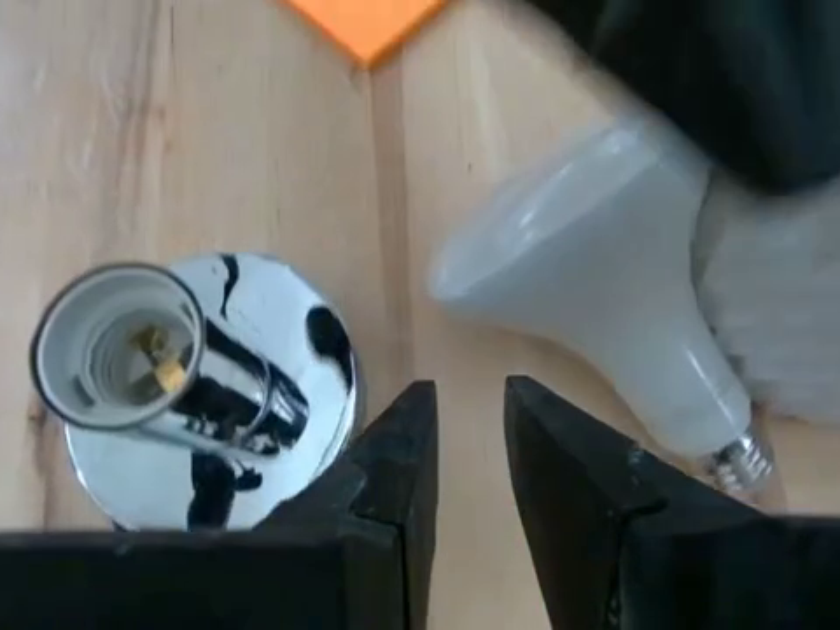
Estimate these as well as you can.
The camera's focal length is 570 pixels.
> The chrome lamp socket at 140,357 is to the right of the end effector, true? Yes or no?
no
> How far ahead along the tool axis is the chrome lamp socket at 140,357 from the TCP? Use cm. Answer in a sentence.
Only counting the approach direction, the chrome lamp socket at 140,357 is forward of the fingertip plane by 3.9 cm.
